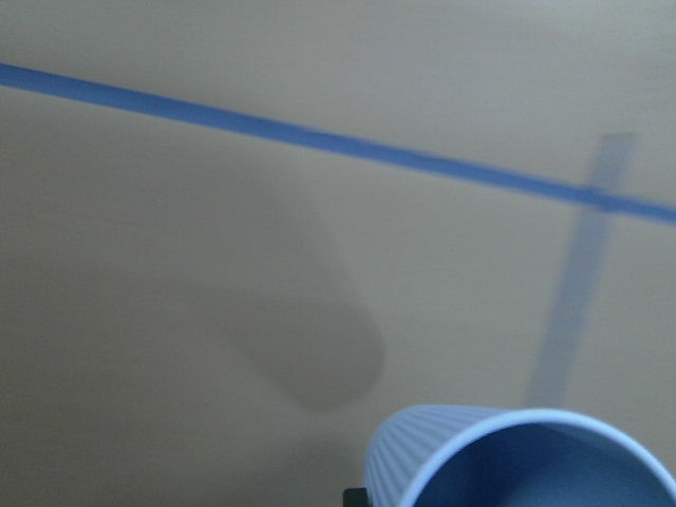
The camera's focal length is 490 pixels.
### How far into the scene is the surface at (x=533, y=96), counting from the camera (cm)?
27.2

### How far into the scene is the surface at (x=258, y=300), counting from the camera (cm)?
25.2

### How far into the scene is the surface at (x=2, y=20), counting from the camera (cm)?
21.9

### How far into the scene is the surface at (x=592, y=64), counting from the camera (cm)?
27.7

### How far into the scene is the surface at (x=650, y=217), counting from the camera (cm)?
29.3

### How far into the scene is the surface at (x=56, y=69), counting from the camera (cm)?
22.5

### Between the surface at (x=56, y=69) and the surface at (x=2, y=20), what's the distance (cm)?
3.0

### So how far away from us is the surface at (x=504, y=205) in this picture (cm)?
27.4

